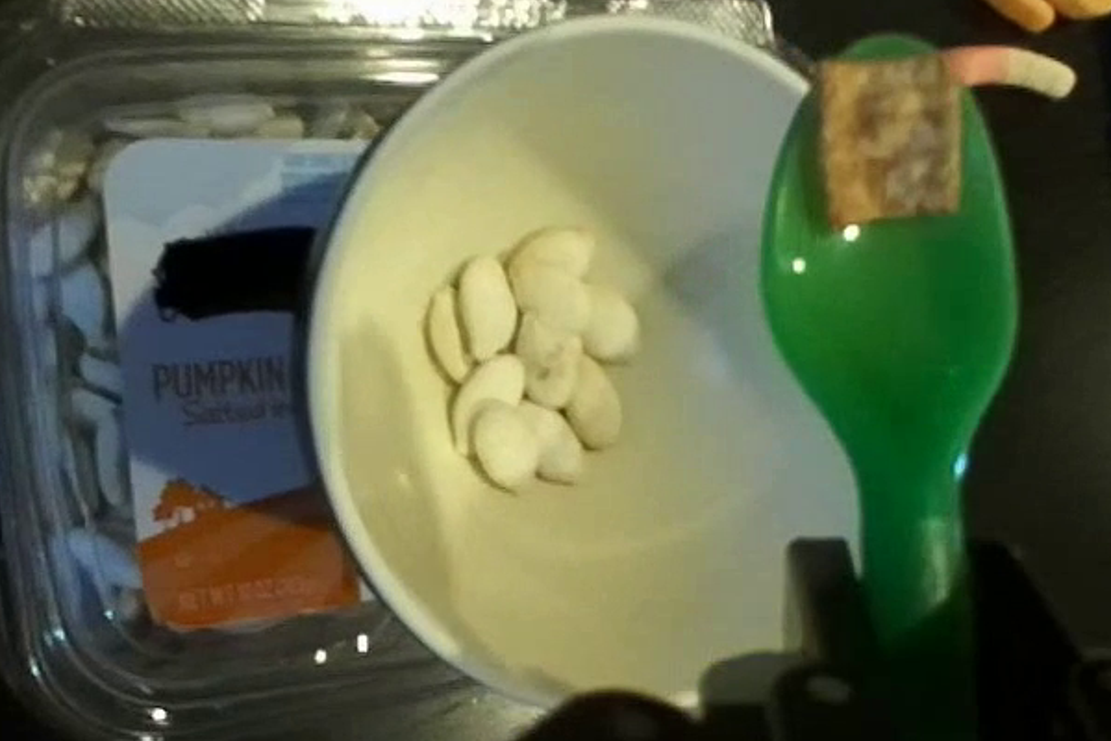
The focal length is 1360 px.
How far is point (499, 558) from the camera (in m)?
0.256
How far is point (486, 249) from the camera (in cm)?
26.0
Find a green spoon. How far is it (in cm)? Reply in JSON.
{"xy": [884, 312], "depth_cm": 16.0}
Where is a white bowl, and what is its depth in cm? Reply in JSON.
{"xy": [656, 580], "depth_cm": 26.8}
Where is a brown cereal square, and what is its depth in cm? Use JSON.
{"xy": [889, 139], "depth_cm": 16.1}
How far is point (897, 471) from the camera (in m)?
0.158
